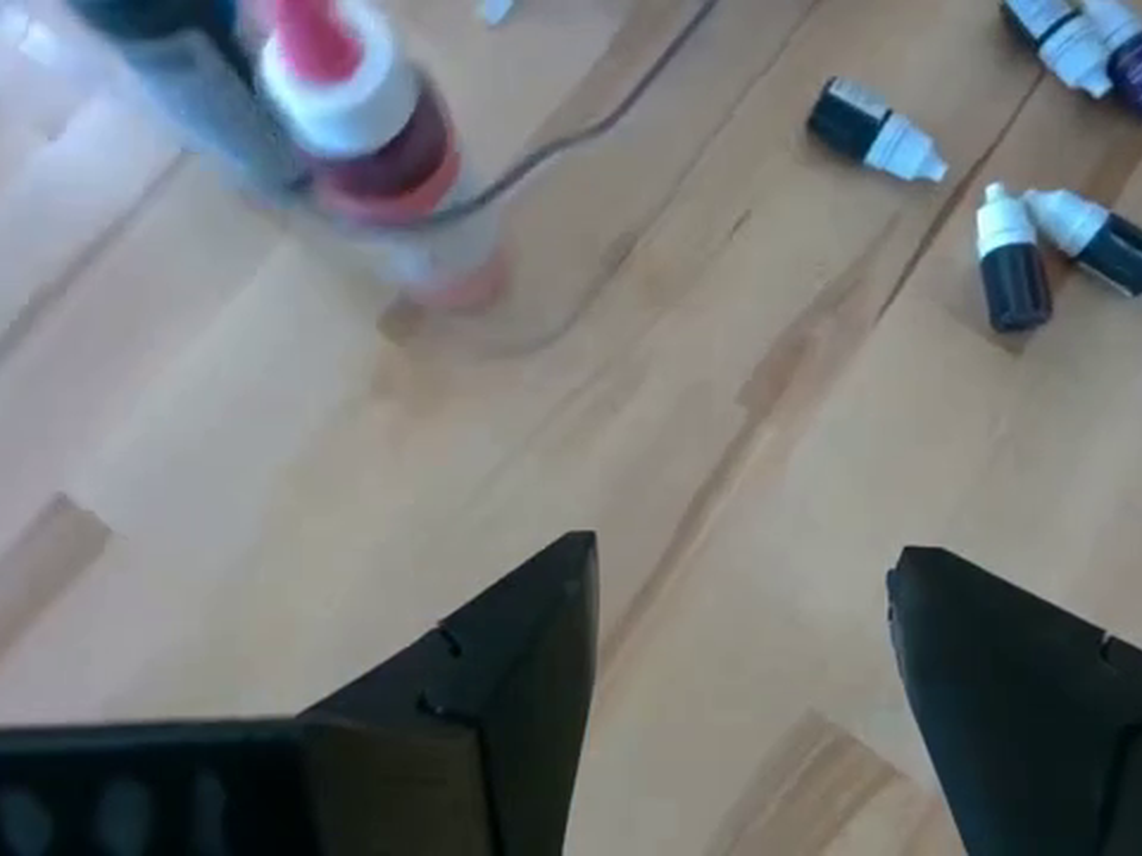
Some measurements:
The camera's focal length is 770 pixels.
(1) With the camera turning rightward, would whatever is at the centre of the current view leave the shot earlier or later than the pink-labelled bottle at pixel (360, 105)?
Solution: later
(2) If one arm comes in from the left edge of the photo and another from the right, which arm is nearer to the pink-labelled bottle at pixel (360, 105), left or right?
Solution: left
(3) If depth is the z coordinate along the optical axis, pointing away from the lens, is the depth of the pink-labelled bottle at pixel (360, 105) higher than that of the small dropper bottle at pixel (1017, 288)?
Solution: no
